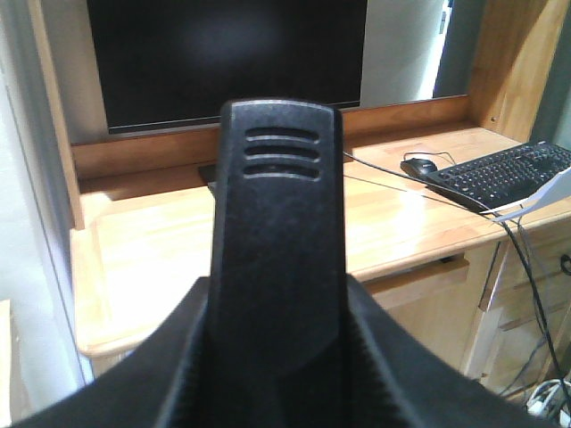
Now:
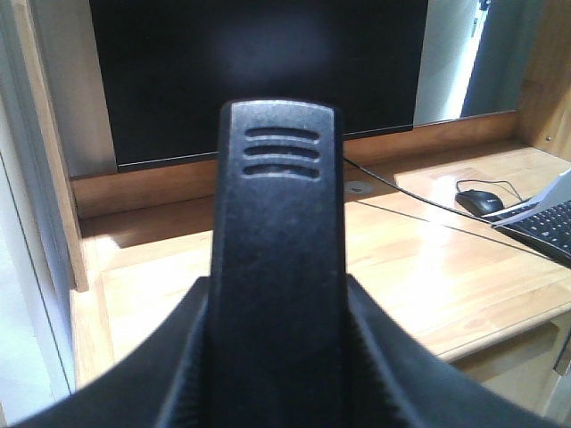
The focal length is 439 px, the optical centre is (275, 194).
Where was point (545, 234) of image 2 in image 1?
[465, 189]
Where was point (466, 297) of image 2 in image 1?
[389, 234]
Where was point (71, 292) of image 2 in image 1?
[71, 230]
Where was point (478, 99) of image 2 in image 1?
[446, 89]
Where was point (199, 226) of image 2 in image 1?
[178, 186]
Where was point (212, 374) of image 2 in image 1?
on the gripper
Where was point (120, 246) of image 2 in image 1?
[112, 199]
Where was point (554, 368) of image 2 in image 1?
[479, 306]
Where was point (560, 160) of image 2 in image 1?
[502, 138]
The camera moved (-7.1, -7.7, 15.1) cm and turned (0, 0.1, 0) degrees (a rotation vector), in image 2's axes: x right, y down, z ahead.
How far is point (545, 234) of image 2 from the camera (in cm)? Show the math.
Same point in image 1: (465, 189)
Lens distortion: small
With the camera's turn undone = (465, 189) rotated by (0, -0.1, 0) degrees = (464, 189)
Shift in x = 464 - 545 = -81 px
Pixels from centre = 464 - 275 = 189 px
Depth = (focal length * move right - pixels from centre * move ahead) / shift = (439 * (-7.1) - 189 * 15.1) / (-81) = (-3116.9 - 2853.9) / (-81) = -5970.8 / (-81) = 73.7 cm
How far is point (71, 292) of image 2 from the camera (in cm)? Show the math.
Same point in image 1: (71, 230)
Lens distortion: small
With the camera's turn undone = (71, 230) rotated by (0, -0.1, 0) degrees = (70, 230)
Shift in y = 230 - 292 = -62 px
Pixels from centre = 230 - 194 = 36 px
Depth = (focal length * move down - pixels from centre * move ahead) / shift = (439 * (-7.7) - 36 * 15.1) / (-62) = (-3380.3 - 543.6) / (-62) = -3923.9 / (-62) = 63.3 cm
